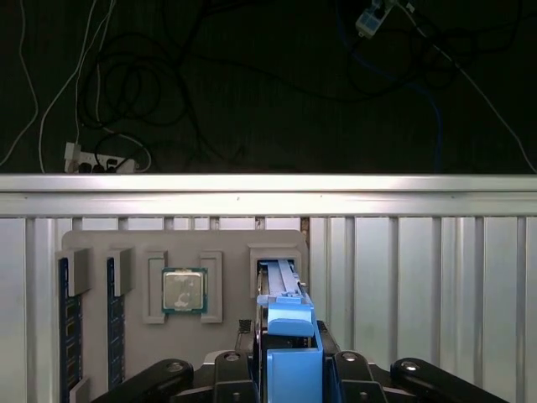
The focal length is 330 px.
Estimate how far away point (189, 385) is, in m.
0.103
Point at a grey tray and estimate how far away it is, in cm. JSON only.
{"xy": [221, 336], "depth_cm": 28.6}
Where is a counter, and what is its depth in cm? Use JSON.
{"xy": [419, 276], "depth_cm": 30.0}
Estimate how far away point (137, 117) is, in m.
1.114
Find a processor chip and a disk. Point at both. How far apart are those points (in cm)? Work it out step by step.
Processor chip: at (183, 290), depth ≈ 27.1 cm
Disk: at (289, 369), depth ≈ 11.9 cm
Gap in the image plane ≈ 7.8 cm
Depth gap = 27.1 - 11.9 = 15.2 cm
Distance = sqrt(gap in the image plane^2 + depth gap^2) = sqrt(7.8^2 + 15.2^2) = 17.1 cm
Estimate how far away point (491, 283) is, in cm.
30.2
